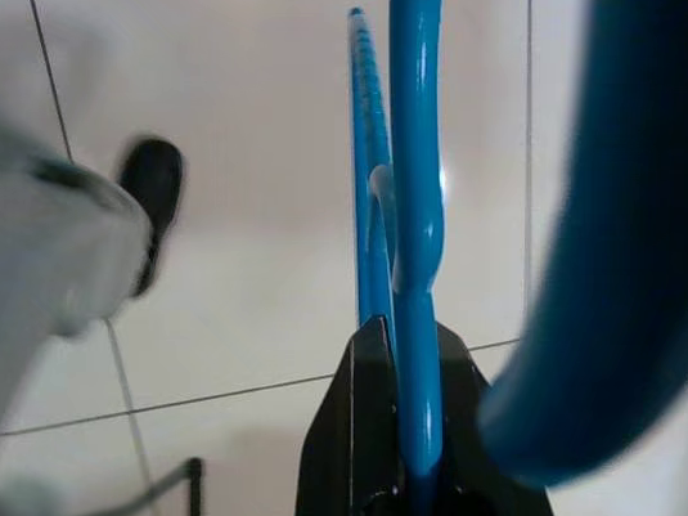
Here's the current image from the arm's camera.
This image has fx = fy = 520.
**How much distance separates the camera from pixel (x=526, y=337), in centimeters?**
Close to 6.6 centimeters.

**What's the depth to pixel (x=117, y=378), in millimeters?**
It's about 673 millimeters away.

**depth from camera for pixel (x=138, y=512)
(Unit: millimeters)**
I'd estimate 740 millimeters.

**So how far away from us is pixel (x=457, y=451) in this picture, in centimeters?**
Somewhere near 6.6 centimeters.

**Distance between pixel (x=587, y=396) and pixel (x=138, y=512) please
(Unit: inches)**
Around 32.6 inches.

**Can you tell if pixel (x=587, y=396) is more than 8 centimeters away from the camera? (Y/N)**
N

